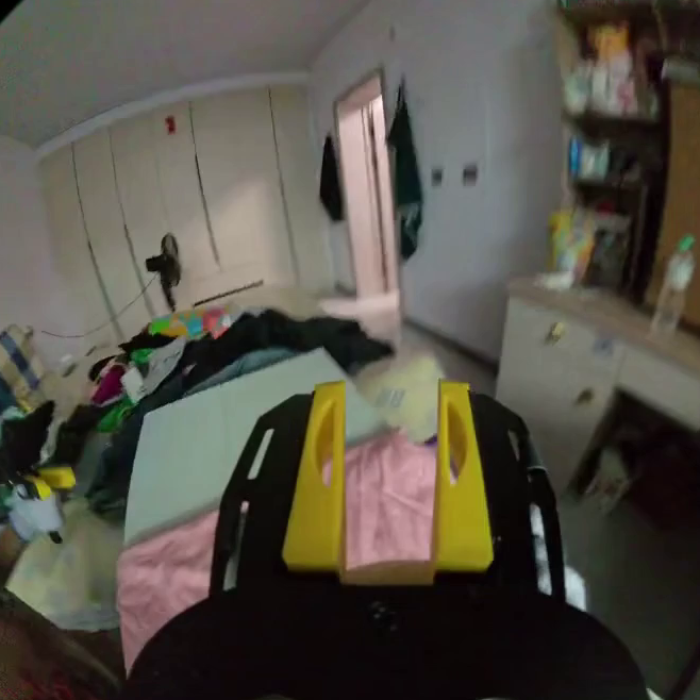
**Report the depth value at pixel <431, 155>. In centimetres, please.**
Approximately 139.1 centimetres.

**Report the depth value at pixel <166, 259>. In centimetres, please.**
Approximately 181.8 centimetres.

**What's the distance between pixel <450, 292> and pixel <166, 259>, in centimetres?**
Approximately 183.4 centimetres.

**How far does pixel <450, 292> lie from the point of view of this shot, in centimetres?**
Approximately 163.1 centimetres.

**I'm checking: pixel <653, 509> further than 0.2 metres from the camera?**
Yes.

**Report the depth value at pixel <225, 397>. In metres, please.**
Approximately 0.531 metres.

